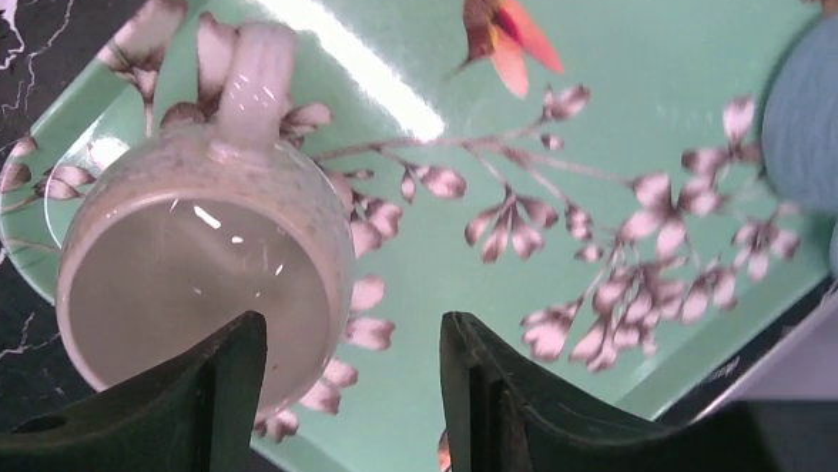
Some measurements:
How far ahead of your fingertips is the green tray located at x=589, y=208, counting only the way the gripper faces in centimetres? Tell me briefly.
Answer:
Roughly 10.4 centimetres ahead of the tips.
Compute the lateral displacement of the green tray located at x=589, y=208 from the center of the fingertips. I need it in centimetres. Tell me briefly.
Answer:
From here, 10.8 centimetres to the right.
